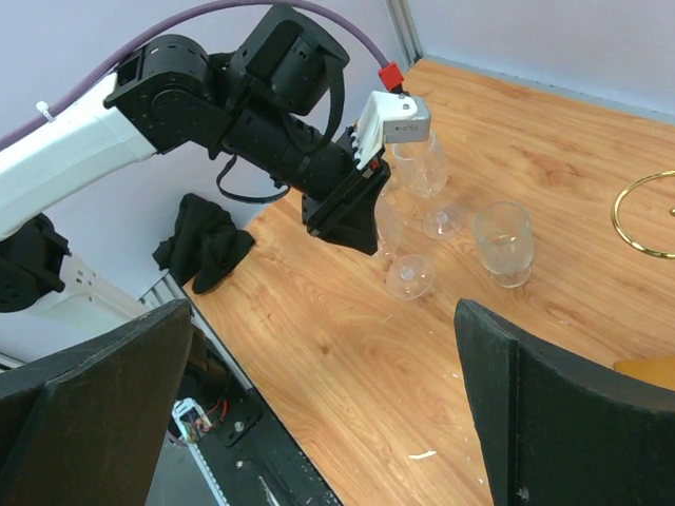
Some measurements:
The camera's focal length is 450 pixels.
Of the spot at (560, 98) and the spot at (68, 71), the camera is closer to the spot at (68, 71).
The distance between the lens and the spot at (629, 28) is 63.1 centimetres.
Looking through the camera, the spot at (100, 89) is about 35.4 centimetres away.
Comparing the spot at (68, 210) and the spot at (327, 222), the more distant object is the spot at (68, 210).
